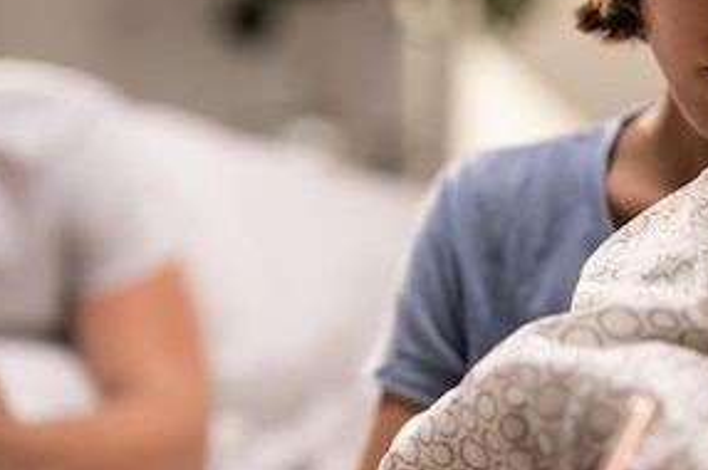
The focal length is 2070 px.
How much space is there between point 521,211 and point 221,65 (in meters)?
3.87

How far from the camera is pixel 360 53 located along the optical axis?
4843mm

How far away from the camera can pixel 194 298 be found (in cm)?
214

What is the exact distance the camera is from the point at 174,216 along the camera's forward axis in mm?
2061

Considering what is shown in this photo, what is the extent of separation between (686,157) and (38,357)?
0.95m

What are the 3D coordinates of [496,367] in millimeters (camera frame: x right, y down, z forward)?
(57, 53, 824)

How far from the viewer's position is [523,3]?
4.17m

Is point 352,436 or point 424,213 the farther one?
point 352,436

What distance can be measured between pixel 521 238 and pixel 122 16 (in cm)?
360

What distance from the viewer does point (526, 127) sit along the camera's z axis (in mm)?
4496

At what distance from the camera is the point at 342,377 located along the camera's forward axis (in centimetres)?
216

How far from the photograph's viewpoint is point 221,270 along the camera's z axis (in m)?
2.18

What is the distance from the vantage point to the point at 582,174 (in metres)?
1.17

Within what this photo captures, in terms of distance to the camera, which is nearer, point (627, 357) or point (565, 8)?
point (627, 357)

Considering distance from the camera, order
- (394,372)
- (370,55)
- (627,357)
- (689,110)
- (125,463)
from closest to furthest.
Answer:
(627,357)
(689,110)
(394,372)
(125,463)
(370,55)

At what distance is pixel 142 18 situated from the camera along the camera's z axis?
475 cm

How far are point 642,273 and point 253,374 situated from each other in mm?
1292

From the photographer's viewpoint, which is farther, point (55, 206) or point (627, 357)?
point (55, 206)

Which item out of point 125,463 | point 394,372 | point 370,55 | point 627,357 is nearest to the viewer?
point 627,357

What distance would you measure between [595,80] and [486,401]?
329 centimetres

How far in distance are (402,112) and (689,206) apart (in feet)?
13.3

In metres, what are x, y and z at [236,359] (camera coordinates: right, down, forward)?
(-0.12, 0.13, 2.13)

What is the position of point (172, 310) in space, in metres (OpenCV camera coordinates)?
(-0.17, 0.07, 1.96)
